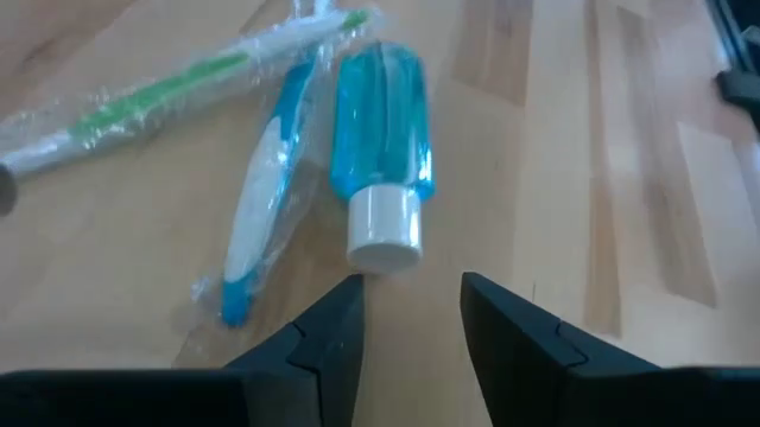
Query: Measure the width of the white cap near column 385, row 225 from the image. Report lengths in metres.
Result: 0.021 m
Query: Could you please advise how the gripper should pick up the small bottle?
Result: Grip it gently around its sides, without squeezing hard, and keep it steady as it is lifted.
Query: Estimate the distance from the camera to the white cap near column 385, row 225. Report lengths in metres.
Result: 0.108 m
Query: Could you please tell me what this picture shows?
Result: Two dark gripper fingers point towards a small bottle of blue liquid with a white cap, lying on a wooden surface beside two plastic-wrapped items that look like toothbrushes.
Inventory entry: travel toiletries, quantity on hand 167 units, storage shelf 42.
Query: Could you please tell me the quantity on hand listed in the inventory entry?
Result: 167 units
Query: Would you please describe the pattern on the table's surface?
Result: It has a wood grain pattern made up of strips in lighter and darker brown tones.
